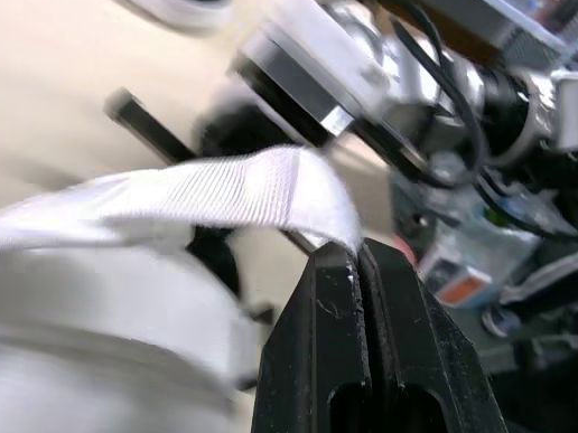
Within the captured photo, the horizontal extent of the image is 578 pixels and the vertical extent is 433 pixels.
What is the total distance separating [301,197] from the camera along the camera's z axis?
0.097 m

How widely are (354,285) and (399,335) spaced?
13mm

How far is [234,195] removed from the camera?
0.320ft

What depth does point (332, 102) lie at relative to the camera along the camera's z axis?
147 millimetres

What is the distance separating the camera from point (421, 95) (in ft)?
0.739

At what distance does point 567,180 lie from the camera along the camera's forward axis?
299 millimetres

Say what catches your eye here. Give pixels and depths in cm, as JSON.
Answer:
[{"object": "white strap", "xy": [233, 191], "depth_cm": 9.8}]

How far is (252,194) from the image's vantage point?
9.7 cm

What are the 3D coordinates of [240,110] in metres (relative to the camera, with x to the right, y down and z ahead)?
(-0.019, -0.043, 0.179)

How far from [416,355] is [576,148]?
11.42 inches

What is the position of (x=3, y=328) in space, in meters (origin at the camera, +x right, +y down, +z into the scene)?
(-0.080, 0.032, 0.127)

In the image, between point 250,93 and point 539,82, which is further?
point 539,82

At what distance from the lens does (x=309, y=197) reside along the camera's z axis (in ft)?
0.319

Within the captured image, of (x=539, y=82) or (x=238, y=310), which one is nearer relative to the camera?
(x=238, y=310)

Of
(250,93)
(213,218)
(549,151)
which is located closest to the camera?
(213,218)

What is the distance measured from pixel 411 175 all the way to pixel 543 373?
45.8cm

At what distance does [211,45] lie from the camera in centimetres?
34.9

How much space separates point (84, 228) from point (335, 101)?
0.286 ft
